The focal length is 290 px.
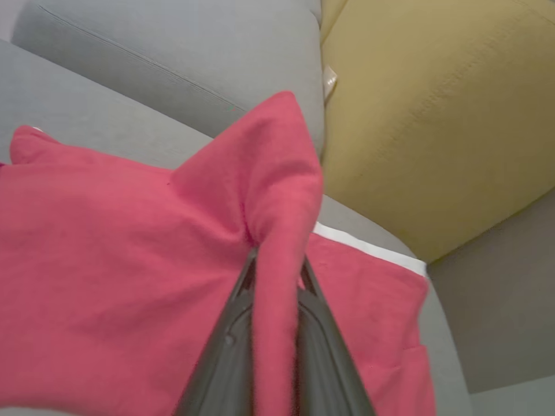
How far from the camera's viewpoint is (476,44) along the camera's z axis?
36.9 centimetres

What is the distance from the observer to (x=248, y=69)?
22.76 inches

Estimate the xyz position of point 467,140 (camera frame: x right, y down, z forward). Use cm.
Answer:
(27.5, -9.7, 42.1)

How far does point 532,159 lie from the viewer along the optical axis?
1.401 ft

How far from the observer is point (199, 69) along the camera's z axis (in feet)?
1.61

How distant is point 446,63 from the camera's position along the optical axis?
387mm

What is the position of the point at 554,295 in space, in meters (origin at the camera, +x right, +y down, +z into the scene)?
(0.417, 0.131, 0.410)

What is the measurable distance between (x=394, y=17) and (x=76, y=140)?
576 millimetres

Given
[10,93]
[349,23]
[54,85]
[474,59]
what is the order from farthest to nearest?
[349,23], [474,59], [54,85], [10,93]

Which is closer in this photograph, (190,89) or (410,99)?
(410,99)

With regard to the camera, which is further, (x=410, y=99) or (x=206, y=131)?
(x=206, y=131)

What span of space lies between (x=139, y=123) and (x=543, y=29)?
1.628ft

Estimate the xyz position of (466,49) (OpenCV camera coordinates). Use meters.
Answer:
(0.240, -0.201, 0.374)

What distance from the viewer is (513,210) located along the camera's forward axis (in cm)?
49.2

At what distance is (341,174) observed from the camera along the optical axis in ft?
1.68

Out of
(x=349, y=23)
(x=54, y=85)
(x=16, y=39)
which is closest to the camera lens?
(x=54, y=85)

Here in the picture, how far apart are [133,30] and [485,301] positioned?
2.453 ft

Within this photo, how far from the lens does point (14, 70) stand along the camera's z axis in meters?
0.27

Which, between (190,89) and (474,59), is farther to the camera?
(190,89)

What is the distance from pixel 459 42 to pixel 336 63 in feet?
1.38

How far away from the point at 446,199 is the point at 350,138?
19.4cm

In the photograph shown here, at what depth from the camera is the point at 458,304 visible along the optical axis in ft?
1.75

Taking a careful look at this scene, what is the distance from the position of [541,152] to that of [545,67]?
0.12 m
